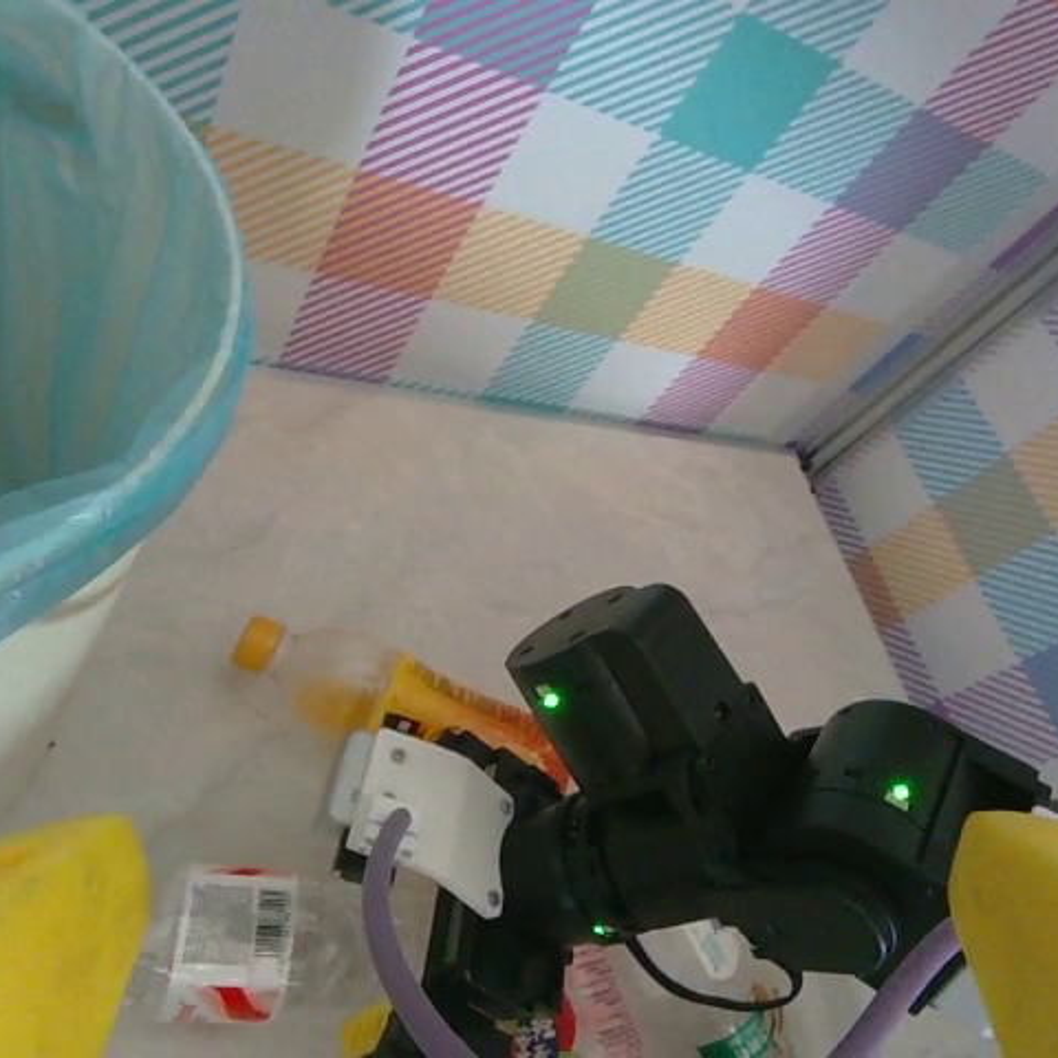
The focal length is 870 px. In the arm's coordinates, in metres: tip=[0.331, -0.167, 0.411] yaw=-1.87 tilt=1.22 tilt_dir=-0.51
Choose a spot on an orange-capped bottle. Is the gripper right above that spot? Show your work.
Orange-capped bottle: at (347, 682)
Going straight down, the gripper lands: below the picture
Gap right in the picture ≈ 0.068 m
Gap up in the picture ≈ 0.211 m
Picture right, in the arm's axes = (cos(yaw), sin(yaw)) = (cos(-1.87), sin(-1.87)) = (-0.295, -0.956)
Picture up, in the arm's axes = (-sin(yaw), cos(yaw)) = (0.956, -0.295)
Move = gap right · picture right + gap up · picture up = 0.068 · (-0.295, -0.956) + 0.211 · (0.956, -0.295) = (0.182, -0.127) m
Target = tip + move = (0.331, -0.167) + (0.182, -0.127) = (0.513, -0.294) m
Distance to move = √(0.182² + (-0.127)²) = 0.222 m
Lined up (within 0.02 m)? 0.222 ≥ 0.02, so no
